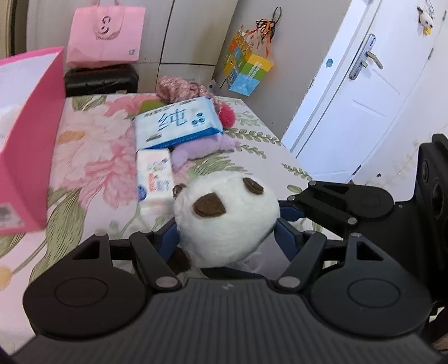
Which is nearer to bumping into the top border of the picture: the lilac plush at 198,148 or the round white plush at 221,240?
the lilac plush
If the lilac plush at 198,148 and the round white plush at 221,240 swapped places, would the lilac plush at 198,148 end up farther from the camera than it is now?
no
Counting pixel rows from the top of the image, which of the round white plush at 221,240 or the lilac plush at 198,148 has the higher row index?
the round white plush
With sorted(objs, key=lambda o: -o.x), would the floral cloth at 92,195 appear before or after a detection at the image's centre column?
after
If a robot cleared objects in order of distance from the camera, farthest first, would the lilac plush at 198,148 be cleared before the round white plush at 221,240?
yes
